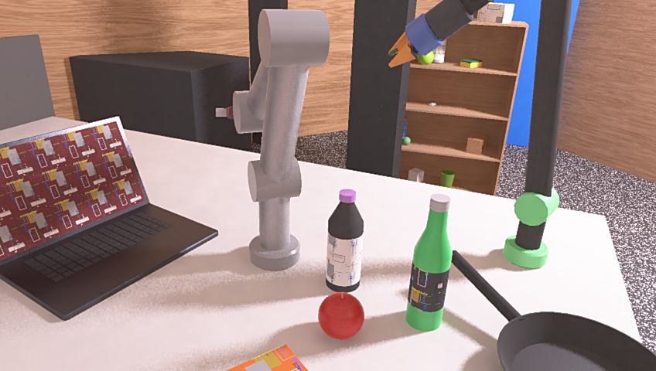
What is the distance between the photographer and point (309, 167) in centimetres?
143.6

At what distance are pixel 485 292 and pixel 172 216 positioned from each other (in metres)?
0.701

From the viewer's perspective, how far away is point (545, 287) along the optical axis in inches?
35.75

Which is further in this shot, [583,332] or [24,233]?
[24,233]

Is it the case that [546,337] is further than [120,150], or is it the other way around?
[120,150]

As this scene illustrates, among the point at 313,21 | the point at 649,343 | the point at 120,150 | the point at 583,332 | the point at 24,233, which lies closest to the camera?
the point at 313,21

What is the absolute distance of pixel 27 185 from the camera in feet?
3.090

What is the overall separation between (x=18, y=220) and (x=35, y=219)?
3.0cm

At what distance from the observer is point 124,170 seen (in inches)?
43.73

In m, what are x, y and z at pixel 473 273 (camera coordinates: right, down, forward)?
(0.255, 0.154, 0.833)

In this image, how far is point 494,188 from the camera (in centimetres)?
221.1

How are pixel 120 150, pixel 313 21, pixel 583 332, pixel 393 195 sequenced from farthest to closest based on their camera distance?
pixel 393 195 > pixel 120 150 > pixel 583 332 > pixel 313 21

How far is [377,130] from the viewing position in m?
2.075

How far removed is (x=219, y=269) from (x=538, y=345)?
22.88 inches

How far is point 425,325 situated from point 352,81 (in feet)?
4.690

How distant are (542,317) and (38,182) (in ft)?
3.208

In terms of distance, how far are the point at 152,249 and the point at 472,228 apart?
713 mm

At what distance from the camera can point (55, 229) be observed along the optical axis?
97.6 centimetres

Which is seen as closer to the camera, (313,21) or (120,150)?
(313,21)

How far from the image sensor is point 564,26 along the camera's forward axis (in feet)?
2.680

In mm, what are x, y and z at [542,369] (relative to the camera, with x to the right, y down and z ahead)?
(321, 276, 710)

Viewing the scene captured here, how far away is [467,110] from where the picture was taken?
7.103ft

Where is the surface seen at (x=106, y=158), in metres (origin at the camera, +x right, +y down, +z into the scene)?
(-0.504, -0.061, 1.077)
